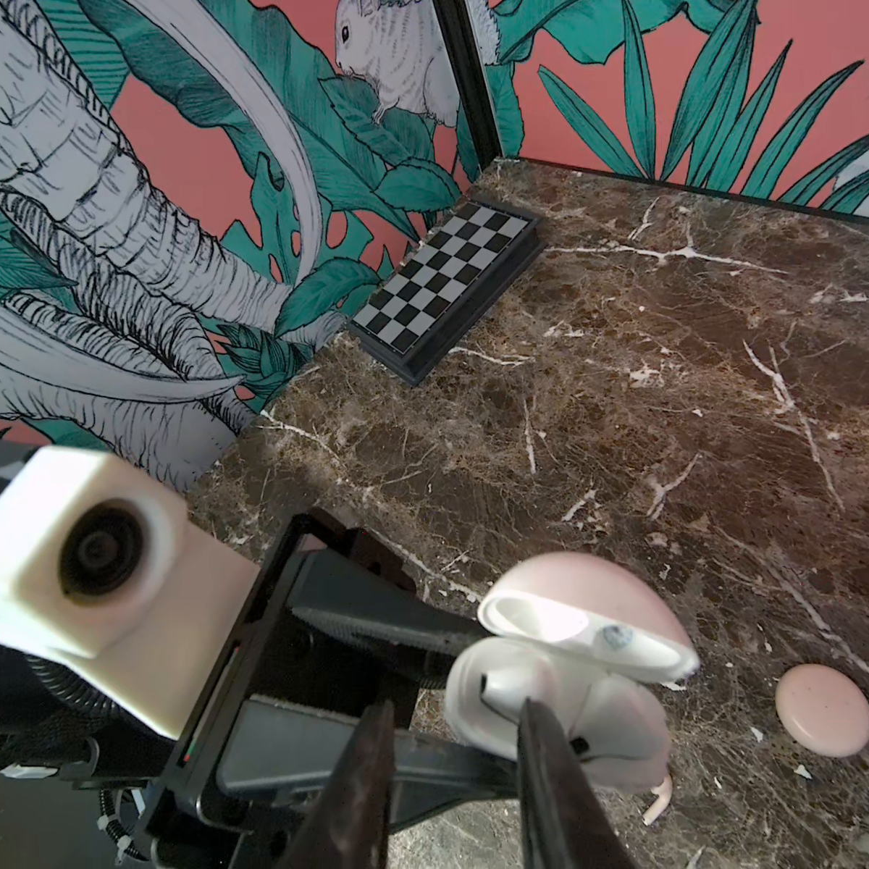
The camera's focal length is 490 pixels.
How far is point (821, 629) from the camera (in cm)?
33.9
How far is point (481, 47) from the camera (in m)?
0.677
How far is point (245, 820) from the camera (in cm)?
13.0
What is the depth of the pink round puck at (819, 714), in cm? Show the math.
Actual size ≈ 5.0 cm
Edges: (795, 739), (852, 682)
Apparent size = √((852 - 795)² + (739 - 682)²) = 81 px
Distance = focal length × actual size / apparent size = 490 × 5.0 / 81 = 30.2 cm
